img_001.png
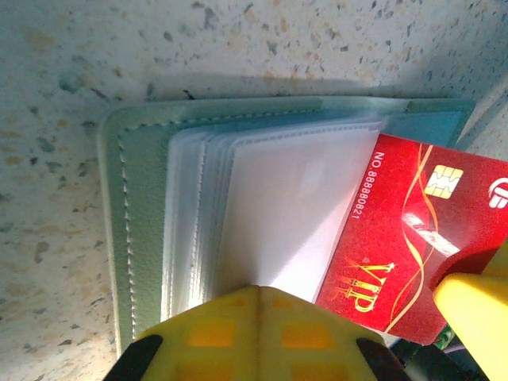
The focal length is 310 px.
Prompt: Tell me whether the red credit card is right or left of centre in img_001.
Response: Right

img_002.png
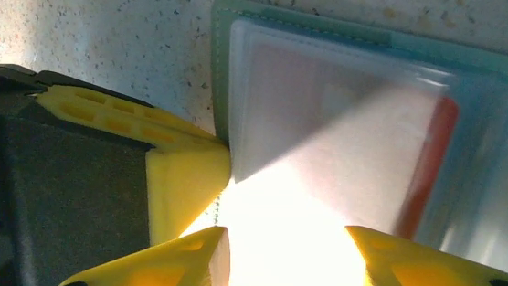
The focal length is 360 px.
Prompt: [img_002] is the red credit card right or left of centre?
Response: Right

